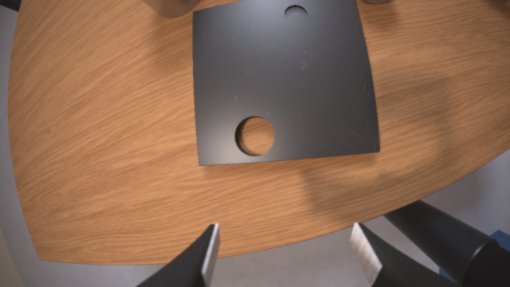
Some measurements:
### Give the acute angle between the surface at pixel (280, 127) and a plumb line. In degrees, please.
90°

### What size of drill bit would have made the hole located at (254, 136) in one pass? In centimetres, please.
4 centimeters

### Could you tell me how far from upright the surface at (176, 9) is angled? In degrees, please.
0°

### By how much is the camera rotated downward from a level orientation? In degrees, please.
81°

